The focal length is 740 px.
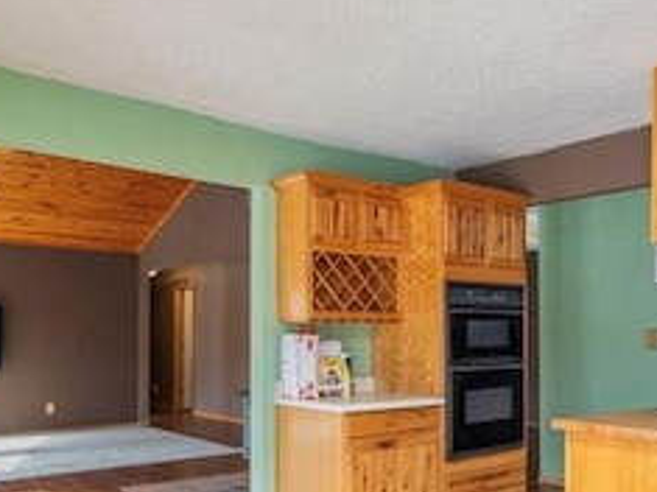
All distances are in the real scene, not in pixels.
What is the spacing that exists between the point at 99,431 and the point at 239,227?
123 inches

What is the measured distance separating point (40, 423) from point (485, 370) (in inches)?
257

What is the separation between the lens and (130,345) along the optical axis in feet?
32.6

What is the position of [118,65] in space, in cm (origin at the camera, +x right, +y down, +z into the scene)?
(-96, -81, 350)

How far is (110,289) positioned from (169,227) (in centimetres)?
115

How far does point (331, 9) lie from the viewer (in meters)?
2.91

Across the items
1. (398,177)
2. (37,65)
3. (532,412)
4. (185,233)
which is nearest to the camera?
(37,65)

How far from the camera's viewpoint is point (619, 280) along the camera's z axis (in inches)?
232

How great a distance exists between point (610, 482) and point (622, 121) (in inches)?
87.1

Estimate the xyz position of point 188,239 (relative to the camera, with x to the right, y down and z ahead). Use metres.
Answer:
(-1.82, -0.05, 9.70)

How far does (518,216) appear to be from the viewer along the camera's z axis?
197 inches

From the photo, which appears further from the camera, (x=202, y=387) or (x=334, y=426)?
(x=202, y=387)

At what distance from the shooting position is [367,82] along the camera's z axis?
373cm

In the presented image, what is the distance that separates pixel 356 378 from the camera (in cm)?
494

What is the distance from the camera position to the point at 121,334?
9.87 metres

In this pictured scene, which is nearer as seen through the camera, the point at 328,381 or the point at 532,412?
the point at 328,381

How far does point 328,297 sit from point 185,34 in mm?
1852

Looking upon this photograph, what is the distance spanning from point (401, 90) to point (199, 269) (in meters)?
7.18

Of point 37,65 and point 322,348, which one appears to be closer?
point 37,65

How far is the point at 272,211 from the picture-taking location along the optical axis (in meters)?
4.52

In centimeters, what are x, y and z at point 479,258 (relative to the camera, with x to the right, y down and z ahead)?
(96, 10, 475)

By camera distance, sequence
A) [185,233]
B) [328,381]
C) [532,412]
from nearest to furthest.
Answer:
1. [328,381]
2. [532,412]
3. [185,233]

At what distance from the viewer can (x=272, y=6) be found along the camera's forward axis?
2.89 m
